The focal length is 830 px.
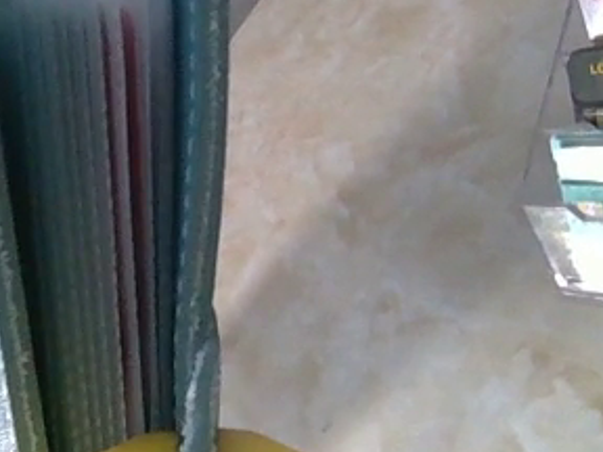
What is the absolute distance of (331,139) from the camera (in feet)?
1.789

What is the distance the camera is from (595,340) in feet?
1.126

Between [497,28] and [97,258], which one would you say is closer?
[97,258]

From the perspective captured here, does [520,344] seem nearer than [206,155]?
No

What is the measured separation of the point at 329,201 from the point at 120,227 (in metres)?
0.424

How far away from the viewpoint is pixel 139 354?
9.5cm

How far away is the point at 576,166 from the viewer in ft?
1.092

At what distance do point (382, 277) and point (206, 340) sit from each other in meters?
0.357

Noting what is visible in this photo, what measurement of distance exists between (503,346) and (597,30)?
5.37 inches

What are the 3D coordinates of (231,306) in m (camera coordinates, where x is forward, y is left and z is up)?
(0.521, 0.045, -0.050)

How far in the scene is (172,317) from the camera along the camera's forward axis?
94 mm

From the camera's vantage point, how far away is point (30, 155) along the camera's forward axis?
83mm

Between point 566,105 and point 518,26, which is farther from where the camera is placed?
point 518,26

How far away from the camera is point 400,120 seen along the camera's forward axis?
505 mm

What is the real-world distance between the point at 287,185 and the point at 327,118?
0.179 ft

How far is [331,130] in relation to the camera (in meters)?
0.551

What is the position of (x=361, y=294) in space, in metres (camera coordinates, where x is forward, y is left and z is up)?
(0.448, -0.030, -0.035)
